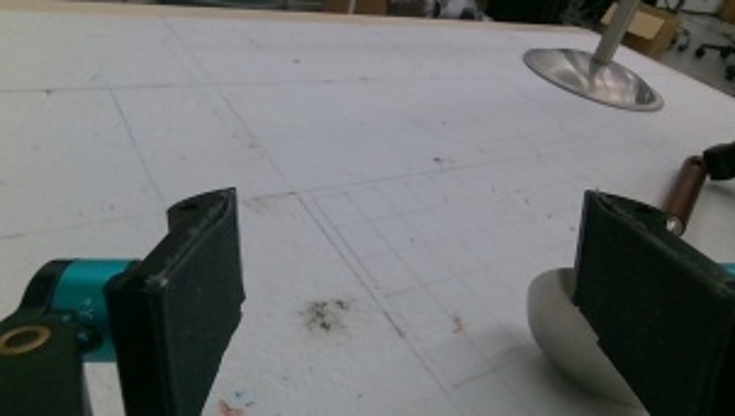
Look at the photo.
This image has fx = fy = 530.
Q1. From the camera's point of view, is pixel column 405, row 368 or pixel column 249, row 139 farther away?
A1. Pixel column 249, row 139

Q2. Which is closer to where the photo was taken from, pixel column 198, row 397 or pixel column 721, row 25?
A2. Pixel column 198, row 397

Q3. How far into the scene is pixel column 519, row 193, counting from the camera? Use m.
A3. 0.324 m

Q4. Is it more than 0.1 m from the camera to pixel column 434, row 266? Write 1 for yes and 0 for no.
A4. 1

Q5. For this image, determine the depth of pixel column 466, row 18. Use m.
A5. 2.641 m

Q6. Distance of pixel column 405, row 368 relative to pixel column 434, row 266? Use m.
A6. 0.063 m

